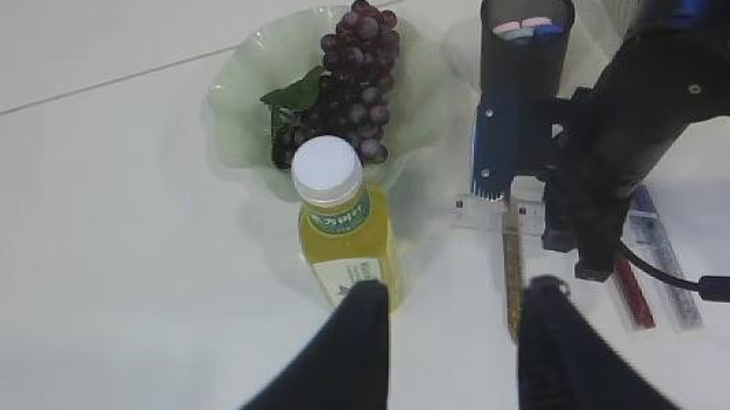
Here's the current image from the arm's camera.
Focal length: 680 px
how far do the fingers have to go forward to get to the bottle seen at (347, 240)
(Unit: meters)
0.288 m.
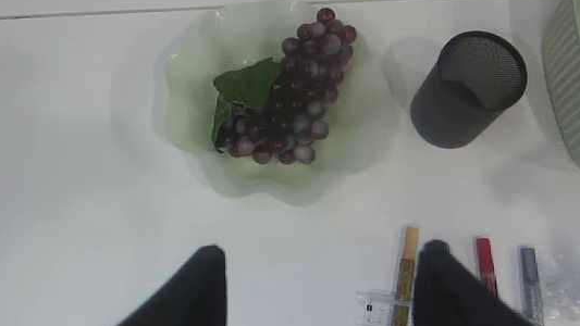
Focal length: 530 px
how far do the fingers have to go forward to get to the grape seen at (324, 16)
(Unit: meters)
0.420 m.
